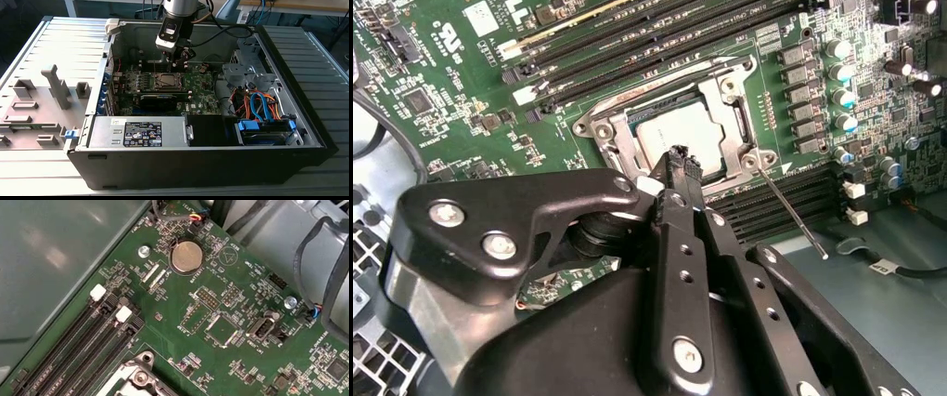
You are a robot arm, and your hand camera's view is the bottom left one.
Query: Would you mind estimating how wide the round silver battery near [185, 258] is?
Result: 2.0 centimeters.
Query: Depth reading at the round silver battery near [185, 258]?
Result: 20.5 centimeters.
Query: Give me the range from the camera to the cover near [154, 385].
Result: 20.8 centimeters.
